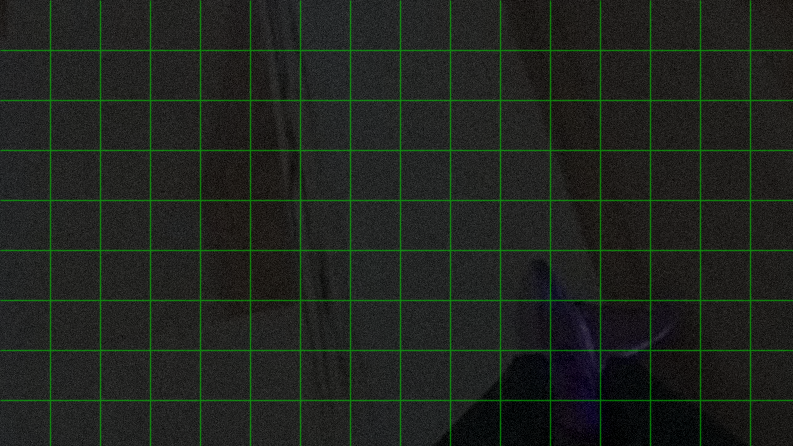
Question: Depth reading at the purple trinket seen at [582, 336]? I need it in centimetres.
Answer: 11.3

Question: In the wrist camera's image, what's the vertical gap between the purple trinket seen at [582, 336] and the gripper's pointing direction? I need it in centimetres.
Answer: up: 0.7

